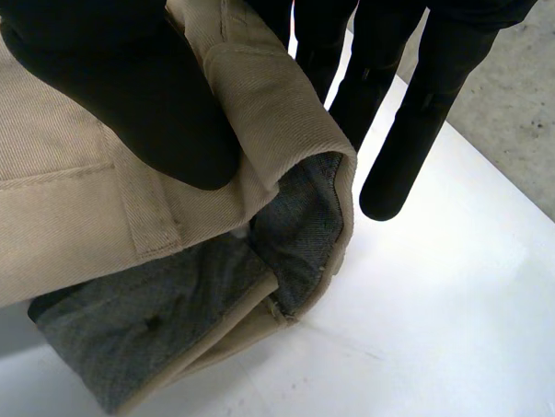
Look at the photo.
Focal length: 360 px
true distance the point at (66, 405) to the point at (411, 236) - 25 cm
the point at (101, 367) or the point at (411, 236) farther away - the point at (411, 236)
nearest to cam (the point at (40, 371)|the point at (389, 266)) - the point at (40, 371)
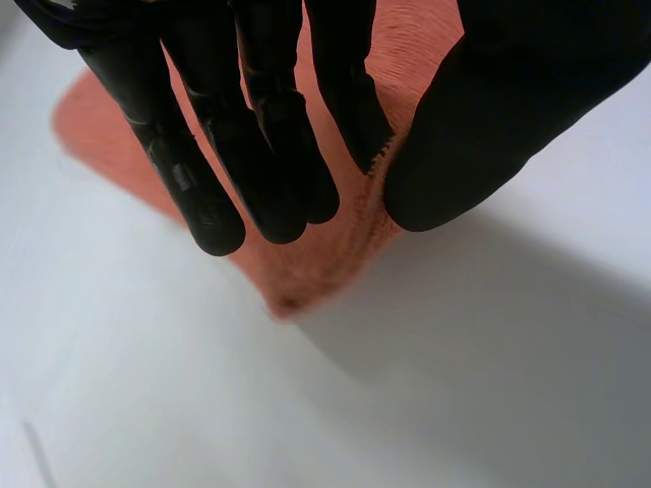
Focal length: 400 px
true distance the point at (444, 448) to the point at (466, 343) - 5 cm
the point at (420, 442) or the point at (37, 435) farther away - the point at (37, 435)
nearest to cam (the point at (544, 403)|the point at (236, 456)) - the point at (544, 403)
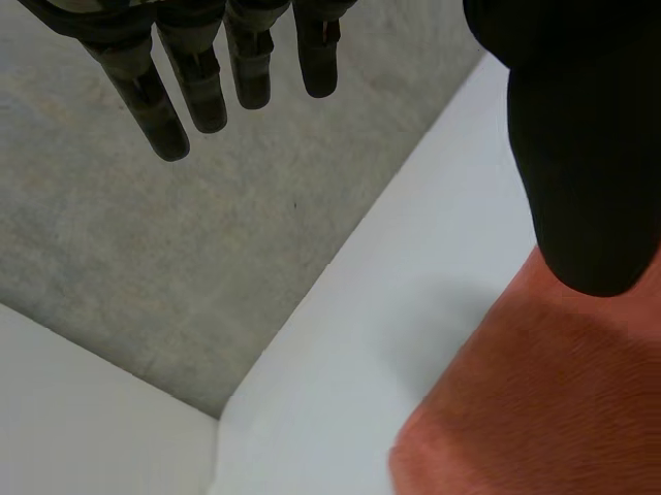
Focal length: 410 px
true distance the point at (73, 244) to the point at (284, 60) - 40 cm
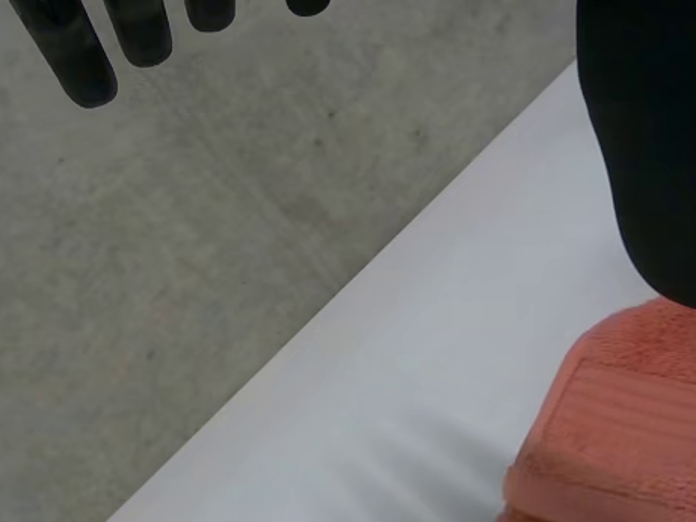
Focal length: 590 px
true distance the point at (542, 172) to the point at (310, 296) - 30 cm
